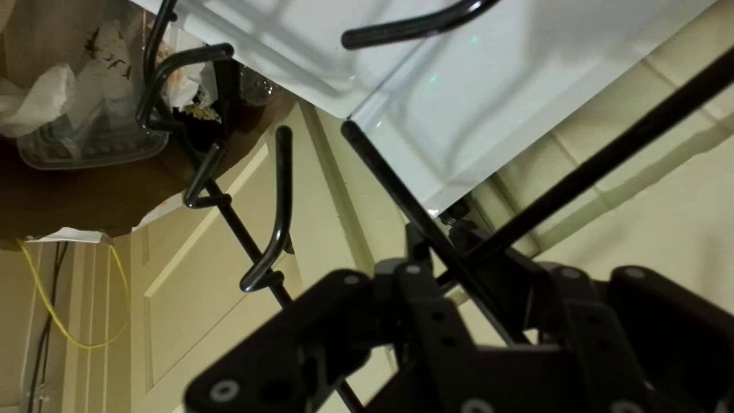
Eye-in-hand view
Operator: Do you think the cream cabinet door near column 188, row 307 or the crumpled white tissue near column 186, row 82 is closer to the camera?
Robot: The crumpled white tissue.
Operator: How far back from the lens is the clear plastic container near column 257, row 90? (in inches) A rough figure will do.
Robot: 20 inches.
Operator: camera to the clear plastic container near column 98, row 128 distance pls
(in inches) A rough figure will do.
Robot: 20 inches.
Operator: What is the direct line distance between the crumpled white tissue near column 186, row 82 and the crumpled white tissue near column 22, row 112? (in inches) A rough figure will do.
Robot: 6 inches.
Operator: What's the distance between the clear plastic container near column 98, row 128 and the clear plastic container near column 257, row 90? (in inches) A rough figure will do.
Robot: 8 inches.
